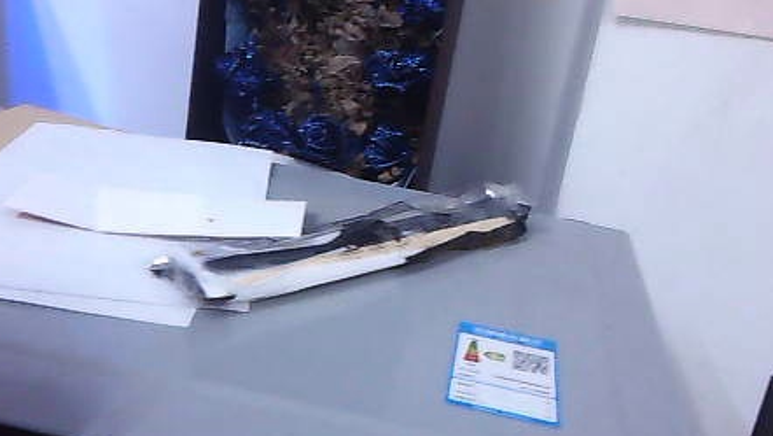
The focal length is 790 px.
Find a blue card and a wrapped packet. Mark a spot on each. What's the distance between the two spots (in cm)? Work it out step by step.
Blue card: pixel (506, 370), depth ≈ 33.2 cm
Wrapped packet: pixel (341, 242), depth ≈ 39.9 cm
Difference in the image plane ≈ 9.0 cm
Depth difference = 39.9 - 33.2 = 6.7 cm
Distance = sqrt(difference in the image plane^2 + depth difference^2) = sqrt(9.0^2 + 6.7^2) = 11.2 cm
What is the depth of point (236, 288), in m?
0.344
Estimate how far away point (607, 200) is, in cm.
62.3
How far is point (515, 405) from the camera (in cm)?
31.0
